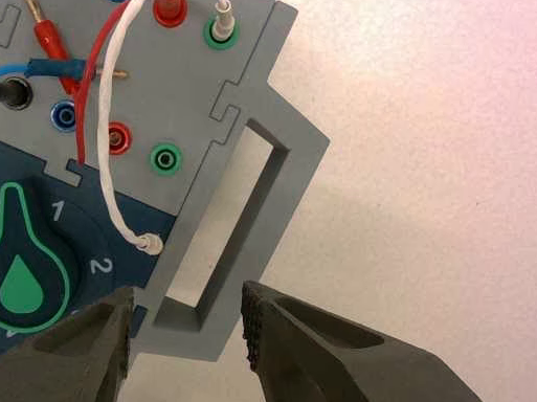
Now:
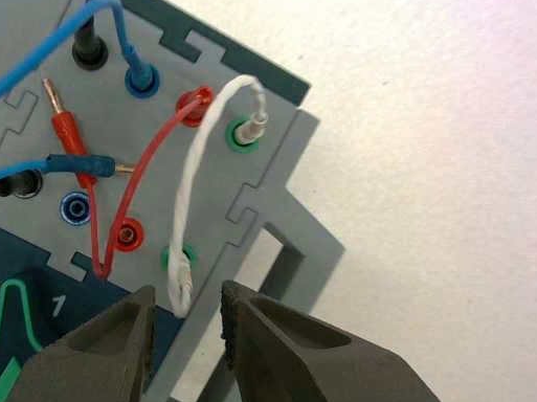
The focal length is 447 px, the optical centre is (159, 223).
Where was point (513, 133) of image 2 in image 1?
[528, 21]
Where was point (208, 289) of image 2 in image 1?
[197, 187]
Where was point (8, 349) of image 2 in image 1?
[13, 247]
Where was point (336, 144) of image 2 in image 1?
[334, 49]
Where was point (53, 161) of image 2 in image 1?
[35, 65]
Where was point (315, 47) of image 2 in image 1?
out of view
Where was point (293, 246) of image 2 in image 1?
[278, 141]
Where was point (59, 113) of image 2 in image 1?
[40, 22]
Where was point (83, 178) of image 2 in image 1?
[67, 83]
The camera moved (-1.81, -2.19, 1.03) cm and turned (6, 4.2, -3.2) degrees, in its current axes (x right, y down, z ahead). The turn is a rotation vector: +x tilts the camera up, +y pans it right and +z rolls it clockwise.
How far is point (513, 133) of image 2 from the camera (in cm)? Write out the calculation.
Match in image 1: (528, 21)
Lens distortion: small
Without the rotation = (528, 21) rotated by (-6, -4.2, 3.2) degrees = (472, 102)
Disparity in x = 472 - 513 = -41 px
Pixels from centre = 472 - 159 = 313 px
Depth = (focal length · move right - pixels from centre · move ahead) / disparity = (447 · (-1.81) - 313 · 1.03) / (-41) = (-809.07 - 322.39) / (-41) = -1131.46 / (-41) = 27.6 cm
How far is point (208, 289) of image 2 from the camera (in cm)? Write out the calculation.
Match in image 1: (197, 187)
Lens distortion: small
Without the rotation = (197, 187) rotated by (-6, -4.2, 3.2) degrees = (165, 235)
Disparity in y = 235 - 289 = -54 px
Pixels from centre = 235 - 223 = 12 px
Depth = (focal length · move down - pixels from centre · move ahead) / disparity = (447 · (-2.19) - 12 · 1.03) / (-54) = (-978.93 - 12.36) / (-54) = -991.29 / (-54) = 18.4 cm
